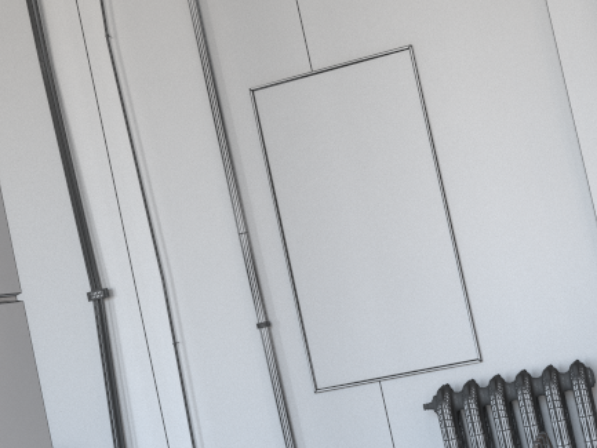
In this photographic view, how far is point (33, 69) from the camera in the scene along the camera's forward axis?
18.2 ft

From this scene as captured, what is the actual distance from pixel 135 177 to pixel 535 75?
1.78 m

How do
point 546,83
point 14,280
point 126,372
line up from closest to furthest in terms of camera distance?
point 14,280
point 546,83
point 126,372

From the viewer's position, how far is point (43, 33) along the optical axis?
5505mm

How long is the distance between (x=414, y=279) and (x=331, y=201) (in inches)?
18.8

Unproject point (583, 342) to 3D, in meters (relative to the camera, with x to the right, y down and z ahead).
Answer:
(1.13, 0.47, 4.92)

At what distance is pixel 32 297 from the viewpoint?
5.55 metres

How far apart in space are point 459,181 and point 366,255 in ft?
1.62

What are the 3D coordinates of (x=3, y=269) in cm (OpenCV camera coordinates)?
(-91, 14, 374)

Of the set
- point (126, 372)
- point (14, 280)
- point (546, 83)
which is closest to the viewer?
point (14, 280)

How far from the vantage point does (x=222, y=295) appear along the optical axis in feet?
17.4

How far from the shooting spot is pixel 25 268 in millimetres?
5560

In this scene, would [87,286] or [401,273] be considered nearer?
[401,273]

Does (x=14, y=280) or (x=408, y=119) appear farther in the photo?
(x=408, y=119)

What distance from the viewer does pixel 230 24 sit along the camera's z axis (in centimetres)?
531

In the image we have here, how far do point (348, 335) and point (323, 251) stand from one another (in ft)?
1.21

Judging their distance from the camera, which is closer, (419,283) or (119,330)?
(419,283)

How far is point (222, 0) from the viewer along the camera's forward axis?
210 inches

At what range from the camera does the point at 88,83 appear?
18.0 ft

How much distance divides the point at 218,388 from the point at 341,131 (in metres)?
1.23

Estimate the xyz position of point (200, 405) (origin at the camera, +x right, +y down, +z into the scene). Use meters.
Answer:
(-0.43, 0.80, 5.33)

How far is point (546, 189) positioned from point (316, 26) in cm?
118

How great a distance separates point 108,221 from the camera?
546cm
